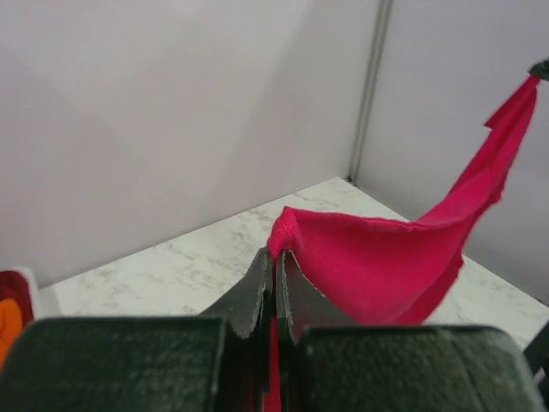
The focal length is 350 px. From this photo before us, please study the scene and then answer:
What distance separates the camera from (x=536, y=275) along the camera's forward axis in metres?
0.836

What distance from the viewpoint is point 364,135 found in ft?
3.768

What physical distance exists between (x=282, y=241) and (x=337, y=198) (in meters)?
0.983

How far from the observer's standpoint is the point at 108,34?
615 mm

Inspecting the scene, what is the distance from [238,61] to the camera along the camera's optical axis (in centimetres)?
78.5

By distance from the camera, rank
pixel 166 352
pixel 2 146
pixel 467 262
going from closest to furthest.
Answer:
pixel 166 352 < pixel 2 146 < pixel 467 262

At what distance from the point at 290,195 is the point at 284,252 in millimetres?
979

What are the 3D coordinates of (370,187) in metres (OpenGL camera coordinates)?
(0.332, 0.063, -1.205)

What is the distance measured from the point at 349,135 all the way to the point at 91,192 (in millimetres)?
780

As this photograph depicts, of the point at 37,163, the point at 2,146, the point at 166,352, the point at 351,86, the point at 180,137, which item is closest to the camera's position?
the point at 166,352

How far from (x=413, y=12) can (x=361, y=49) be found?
0.508 ft

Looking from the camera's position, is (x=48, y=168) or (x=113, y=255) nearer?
(x=48, y=168)

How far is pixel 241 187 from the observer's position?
98.2 cm

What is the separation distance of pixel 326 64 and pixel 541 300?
32.01 inches

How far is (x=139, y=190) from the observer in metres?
0.800

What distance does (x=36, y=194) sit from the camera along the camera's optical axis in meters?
0.675

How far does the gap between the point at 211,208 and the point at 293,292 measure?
88.0cm

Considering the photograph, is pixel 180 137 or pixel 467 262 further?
pixel 467 262

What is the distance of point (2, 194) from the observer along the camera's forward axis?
64.1 cm

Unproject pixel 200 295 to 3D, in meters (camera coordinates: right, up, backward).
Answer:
(-0.162, -0.198, -0.771)

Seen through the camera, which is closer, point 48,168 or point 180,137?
point 48,168

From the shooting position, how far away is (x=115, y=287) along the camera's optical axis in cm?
78.0

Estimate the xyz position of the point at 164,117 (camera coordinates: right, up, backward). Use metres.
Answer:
(-0.235, 0.190, -0.750)
